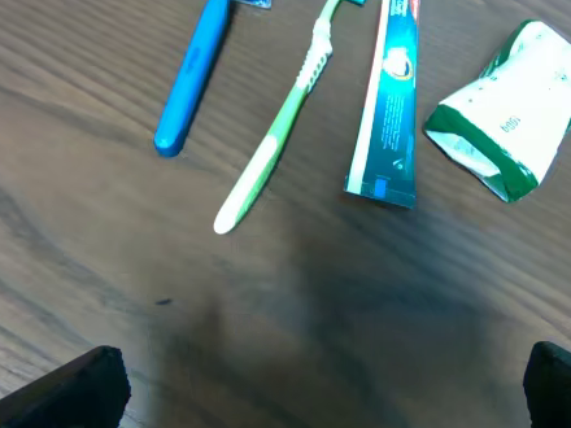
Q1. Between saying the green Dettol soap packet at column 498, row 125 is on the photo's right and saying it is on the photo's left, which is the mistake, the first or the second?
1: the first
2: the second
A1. 2: the second

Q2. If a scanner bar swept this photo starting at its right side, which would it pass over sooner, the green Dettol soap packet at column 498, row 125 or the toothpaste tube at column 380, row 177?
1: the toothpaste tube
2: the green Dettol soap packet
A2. 2: the green Dettol soap packet

